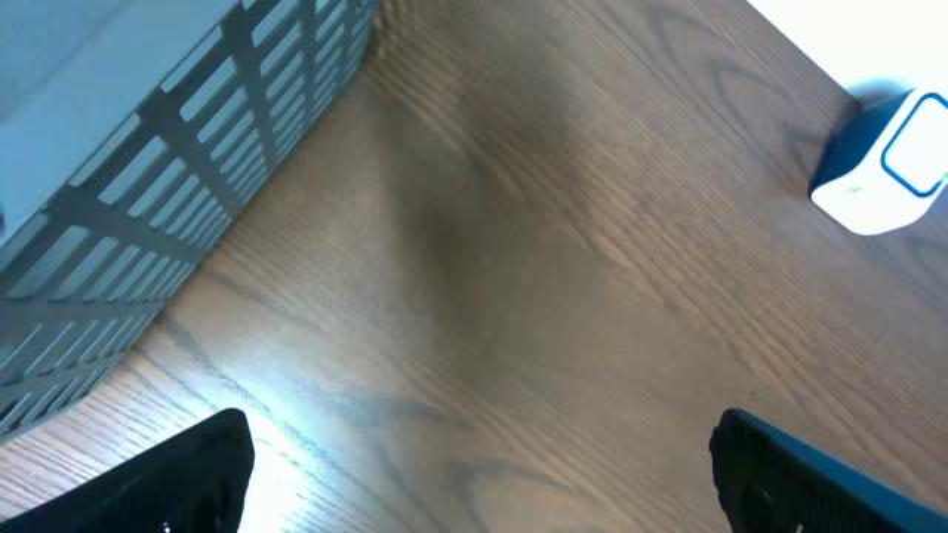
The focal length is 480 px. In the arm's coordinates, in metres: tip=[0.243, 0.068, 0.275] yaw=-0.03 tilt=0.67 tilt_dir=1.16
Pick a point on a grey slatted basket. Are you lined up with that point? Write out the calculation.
Grey slatted basket: pixel (99, 258)
Spot straight below the gripper: (366, 366)
Offset right in the picture ≈ -0.116 m
Offset up in the picture ≈ 0.049 m
Picture right, in the arm's axes = (cos(yaw), sin(yaw)) = (cos(-0.03), sin(-0.03)) = (1.000, -0.030)
Picture up, in the arm's axes = (-sin(yaw), cos(yaw)) = (0.030, 1.000)
Move = offset right × picture right + offset up × picture up = -0.116 × (1.000, -0.030) + 0.049 × (0.030, 1.000) = (-0.115, 0.052) m
New position = tip + move = (0.243, 0.068) + (-0.115, 0.052) = (0.128, 0.120) m
Length of the move = √((-0.115)² + 0.052²) = 0.126 m
Lined up (within 0.02 m)? 0.126 ≥ 0.02, so no
